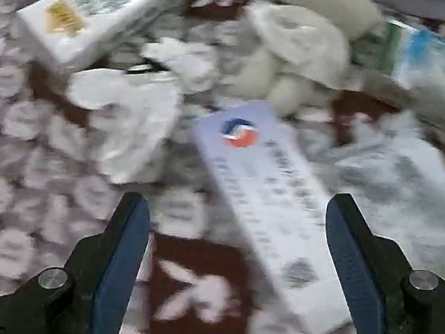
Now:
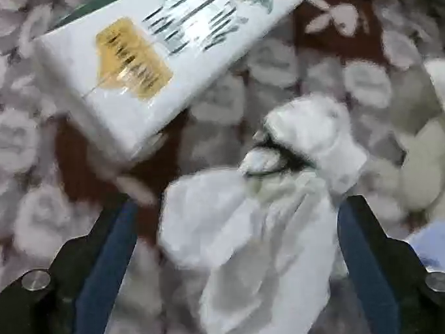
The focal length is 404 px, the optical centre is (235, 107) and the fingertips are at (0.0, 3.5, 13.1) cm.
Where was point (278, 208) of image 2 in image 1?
[143, 89]
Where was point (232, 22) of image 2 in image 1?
out of view
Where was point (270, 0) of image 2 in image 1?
out of view
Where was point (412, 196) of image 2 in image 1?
[249, 93]
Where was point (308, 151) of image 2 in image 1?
[163, 60]
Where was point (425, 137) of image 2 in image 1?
[257, 55]
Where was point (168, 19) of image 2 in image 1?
out of view
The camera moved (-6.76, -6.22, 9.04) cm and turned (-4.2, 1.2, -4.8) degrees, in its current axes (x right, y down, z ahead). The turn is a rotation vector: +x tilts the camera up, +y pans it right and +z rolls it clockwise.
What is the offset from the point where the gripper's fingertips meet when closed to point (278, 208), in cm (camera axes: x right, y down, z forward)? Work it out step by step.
Match in image 1: (143, 89)
Lens distortion: small
With the camera's turn undone = (143, 89) rotated by (4.2, -1.2, 4.8) degrees = (137, 51)
Disparity in y = 51 - 208 = -157 px
Pixels from centre = 51 - 107 = -56 px
Depth = (focal length * move down - pixels from centre * move ahead) / disparity = (404 * (-6.22) - (-56) * 9.04) / (-157) = (-2512.88 - (-506.24)) / (-157) = -2006.64 / (-157) = 12.8 cm
Right of the camera = (x - centre x) * depth / focal length = (278 - 235) * 12.8 / 404 = 1.4 cm
Down from the camera = (y - centre y) * depth / focal length = (208 - 107) * 12.8 / 404 = 3.2 cm
Offset = (right, down, depth) - fingertips = (1.4, 3.2, 12.8) - (0.0, 3.5, 13.1) = (1.4, -0.3, -0.3) cm
Would the fingertips close on that exact spot? yes
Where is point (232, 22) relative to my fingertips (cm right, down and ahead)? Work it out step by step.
Match in image 1: out of view, so can't triangulate
Estimated depth ≈ 15.0 cm
Right of the camera = (x - centre x) * depth / focal length = (232 - 235) * 15.0 / 404 = -0.1 cm
Down from the camera = (y - centre y) * depth / focal length = (22 - 107) * 15.0 / 404 = -3.2 cm
Offset = (right, down, depth) - fingertips = (-0.1, -3.2, 15.0) - (0.0, 3.5, 13.1) = (-0.1, -6.7, 1.9) cm
Would the fingertips close on that exact spot? no
